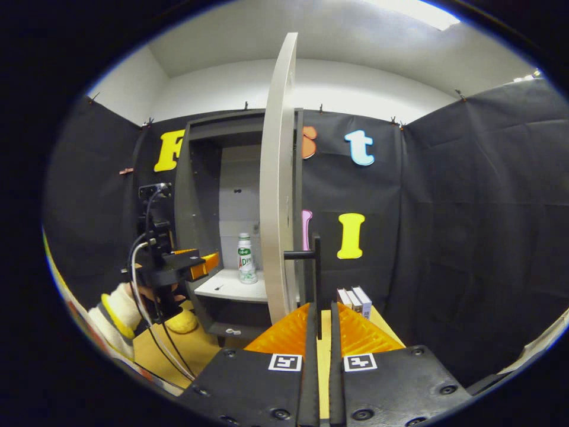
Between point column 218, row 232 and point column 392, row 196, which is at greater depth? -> Point column 392, row 196
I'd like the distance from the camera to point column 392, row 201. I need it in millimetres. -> Approx. 816 mm
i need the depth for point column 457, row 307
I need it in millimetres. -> Approx. 423 mm
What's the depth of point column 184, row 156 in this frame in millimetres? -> Approx. 481 mm
